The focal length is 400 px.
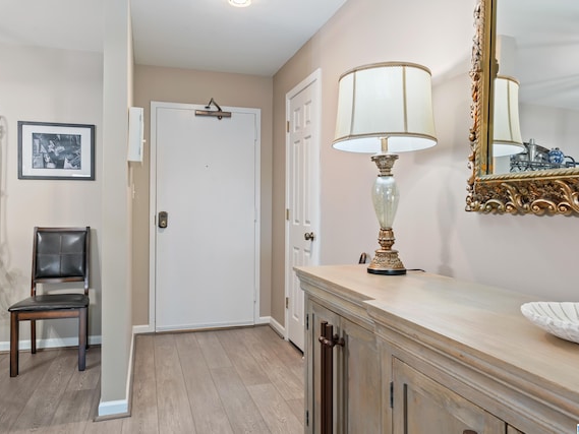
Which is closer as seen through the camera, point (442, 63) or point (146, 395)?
point (442, 63)

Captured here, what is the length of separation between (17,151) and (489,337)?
3573mm

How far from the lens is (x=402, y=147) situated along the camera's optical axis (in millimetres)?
1660

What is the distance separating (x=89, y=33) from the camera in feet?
9.71

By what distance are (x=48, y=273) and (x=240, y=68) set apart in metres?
2.39

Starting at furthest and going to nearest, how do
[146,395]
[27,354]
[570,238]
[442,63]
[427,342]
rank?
1. [27,354]
2. [146,395]
3. [442,63]
4. [570,238]
5. [427,342]

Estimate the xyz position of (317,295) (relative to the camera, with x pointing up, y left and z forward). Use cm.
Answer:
(-29, -10, 147)

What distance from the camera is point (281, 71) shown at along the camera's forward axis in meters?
3.67

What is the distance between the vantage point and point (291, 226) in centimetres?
340

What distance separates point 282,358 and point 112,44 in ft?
7.75

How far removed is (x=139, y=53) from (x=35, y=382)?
2.57 meters

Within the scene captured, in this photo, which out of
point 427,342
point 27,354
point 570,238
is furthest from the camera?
point 27,354

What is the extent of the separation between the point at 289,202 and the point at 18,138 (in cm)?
224

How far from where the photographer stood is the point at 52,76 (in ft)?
10.6

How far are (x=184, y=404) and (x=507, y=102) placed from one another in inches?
85.9

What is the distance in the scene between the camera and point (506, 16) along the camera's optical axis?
131 cm

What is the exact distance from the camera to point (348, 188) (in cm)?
245

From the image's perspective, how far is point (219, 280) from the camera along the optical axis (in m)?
3.80

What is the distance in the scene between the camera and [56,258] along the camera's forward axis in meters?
3.08

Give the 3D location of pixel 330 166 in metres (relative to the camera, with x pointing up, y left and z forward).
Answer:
(0.34, -0.27, 2.68)

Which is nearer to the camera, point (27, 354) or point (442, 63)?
point (442, 63)

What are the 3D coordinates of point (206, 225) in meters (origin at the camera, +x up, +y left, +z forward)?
(-0.08, 0.78, 3.75)

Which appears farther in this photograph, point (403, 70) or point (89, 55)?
point (89, 55)
